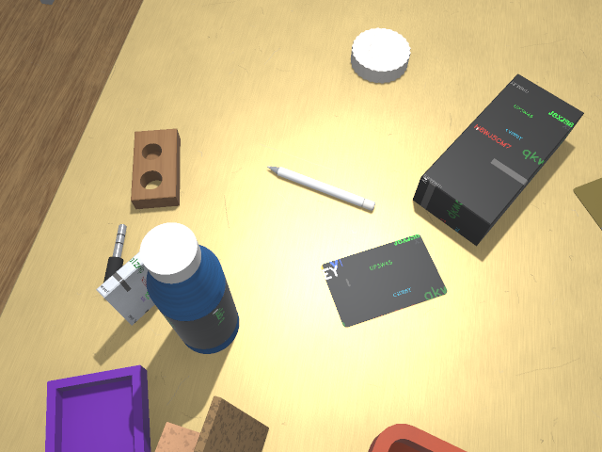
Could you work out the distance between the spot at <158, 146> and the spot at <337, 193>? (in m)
0.159 m
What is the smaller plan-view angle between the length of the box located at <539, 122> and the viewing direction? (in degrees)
42°
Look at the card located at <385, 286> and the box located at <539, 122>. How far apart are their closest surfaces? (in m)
0.022 m
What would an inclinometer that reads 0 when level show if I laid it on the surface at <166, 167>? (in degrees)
0°
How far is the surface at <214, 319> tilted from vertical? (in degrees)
0°
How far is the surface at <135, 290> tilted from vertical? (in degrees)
0°
